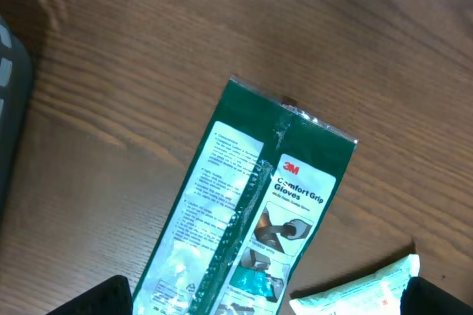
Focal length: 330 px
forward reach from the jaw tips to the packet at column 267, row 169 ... 0.209 m
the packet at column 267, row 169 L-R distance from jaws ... Right: 0.003 m
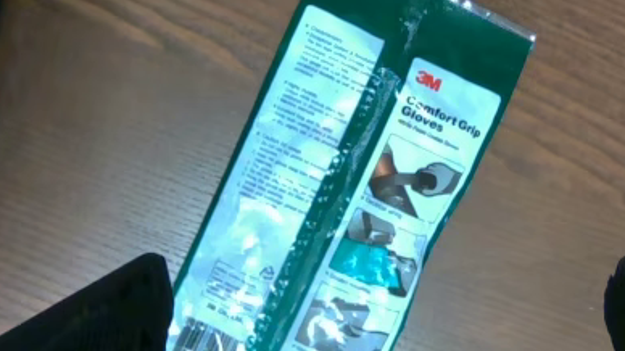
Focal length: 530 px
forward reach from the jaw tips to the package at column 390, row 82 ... 0.209 m
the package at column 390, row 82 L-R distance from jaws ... Right: 0.003 m
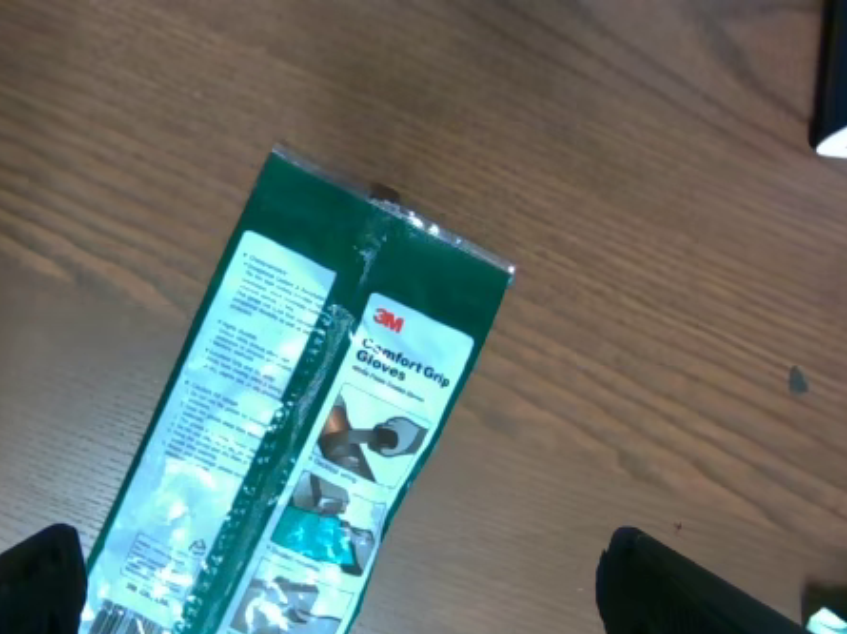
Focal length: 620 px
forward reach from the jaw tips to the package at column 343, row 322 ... 0.209 m
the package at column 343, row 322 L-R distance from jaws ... Right: 0.003 m
